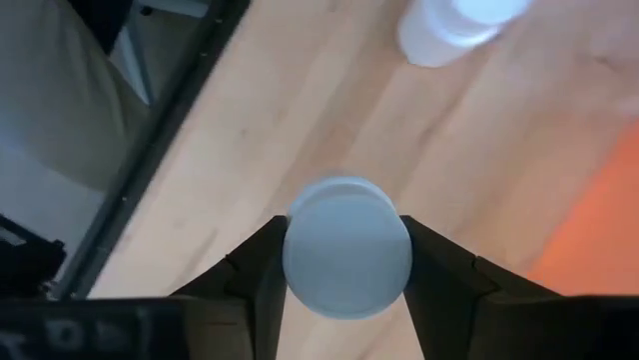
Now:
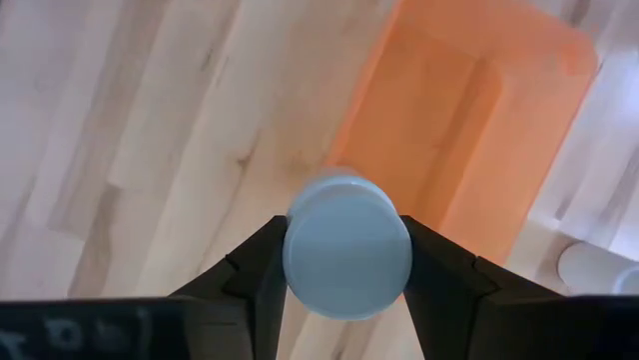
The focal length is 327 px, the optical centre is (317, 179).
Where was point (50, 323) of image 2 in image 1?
on the gripper
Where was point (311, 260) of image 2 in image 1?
moved
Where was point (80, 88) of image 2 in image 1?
[285, 147]
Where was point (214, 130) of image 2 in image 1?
[416, 213]
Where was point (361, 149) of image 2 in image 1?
[575, 259]
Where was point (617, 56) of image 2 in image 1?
out of view
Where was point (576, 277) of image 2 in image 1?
out of view
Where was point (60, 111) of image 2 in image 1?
[259, 168]
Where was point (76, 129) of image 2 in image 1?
[270, 189]
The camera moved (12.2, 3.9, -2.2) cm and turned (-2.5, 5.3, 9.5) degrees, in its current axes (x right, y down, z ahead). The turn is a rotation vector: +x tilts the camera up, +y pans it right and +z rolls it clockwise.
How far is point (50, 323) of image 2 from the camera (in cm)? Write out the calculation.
Match in image 1: it moves with the camera, so can't triangulate
Estimated depth ≈ 3.3 cm
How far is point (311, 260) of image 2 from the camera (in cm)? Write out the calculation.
Match in image 1: it moved, so can't triangulate
Estimated depth ≈ 8.9 cm
